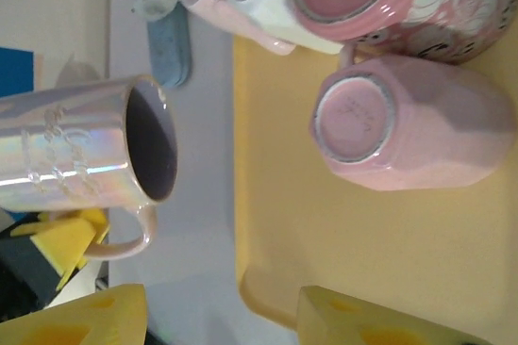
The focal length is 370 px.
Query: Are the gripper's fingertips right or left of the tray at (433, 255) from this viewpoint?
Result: left
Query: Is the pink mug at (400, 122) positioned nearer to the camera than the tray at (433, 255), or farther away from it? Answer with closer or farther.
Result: closer
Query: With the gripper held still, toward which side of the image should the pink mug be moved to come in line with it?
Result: left
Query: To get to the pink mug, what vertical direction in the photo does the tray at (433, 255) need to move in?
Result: up
